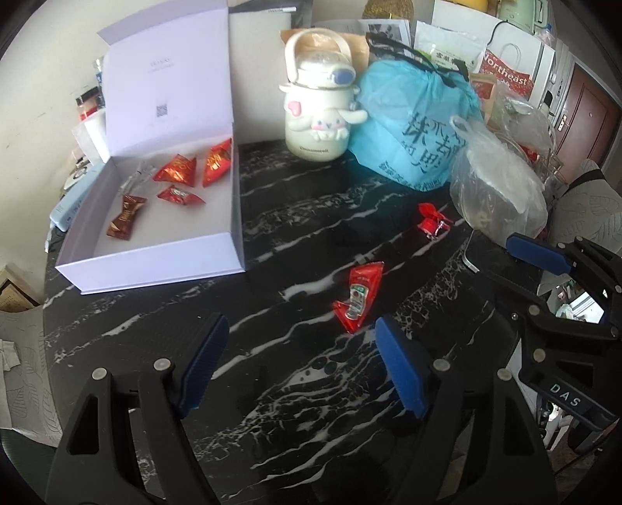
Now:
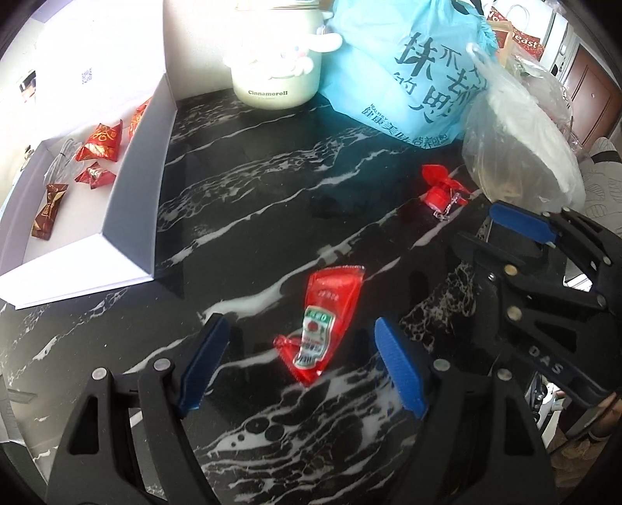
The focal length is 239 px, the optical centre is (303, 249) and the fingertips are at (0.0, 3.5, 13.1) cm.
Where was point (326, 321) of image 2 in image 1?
[363, 291]
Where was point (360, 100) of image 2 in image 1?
[378, 158]
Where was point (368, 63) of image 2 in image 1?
[384, 133]
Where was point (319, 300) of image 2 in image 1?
[358, 281]
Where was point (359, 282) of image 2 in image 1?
[380, 271]
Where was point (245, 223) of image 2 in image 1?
[308, 239]
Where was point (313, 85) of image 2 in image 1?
[345, 144]
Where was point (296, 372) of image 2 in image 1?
[346, 324]
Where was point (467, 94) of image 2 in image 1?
[452, 150]
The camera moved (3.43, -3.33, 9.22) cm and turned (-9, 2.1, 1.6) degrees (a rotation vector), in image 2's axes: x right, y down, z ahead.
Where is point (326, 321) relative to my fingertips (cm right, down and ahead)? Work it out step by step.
In image 1: (363, 291)
Lens distortion: small
With the camera's turn undone = (363, 291) rotated by (9, -2.1, -1.6) degrees = (354, 251)
Parallax in y = 251 - 321 = -70 px
Pixels from centre = 251 - 249 = 2 px
Depth = (focal length × move down - pixels from centre × move ahead) / parallax = (239 × (-3.33) - 2 × 9.22) / (-70) = (-795.87 - 18.44) / (-70) = -814.31 / (-70) = 11.6 cm
Right of the camera = (x - centre x) × depth / focal length = (326 - 303) × 11.6 / 239 = 1.1 cm
Down from the camera = (y - centre y) × depth / focal length = (321 - 249) × 11.6 / 239 = 3.5 cm
From the fingertips = (right, down, depth) - fingertips = (1.1, 3.5, 11.6) - (0.0, 3.5, 13.1) = (1.1, 0.0, -1.5) cm
Is that point where the fingertips would close? yes
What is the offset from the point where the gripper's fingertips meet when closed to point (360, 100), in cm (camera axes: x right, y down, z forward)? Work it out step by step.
In image 1: (378, 158)
Lens distortion: too large to triangulate
Estimated depth ≈ 19.9 cm
Right of the camera ≈ 5.7 cm
Down from the camera ≈ -14.8 cm
From the fingertips = (right, down, depth) - fingertips = (5.7, -14.8, 19.9) - (0.0, 3.5, 13.1) = (5.7, -18.3, 6.8) cm
Is that point where the fingertips would close? no
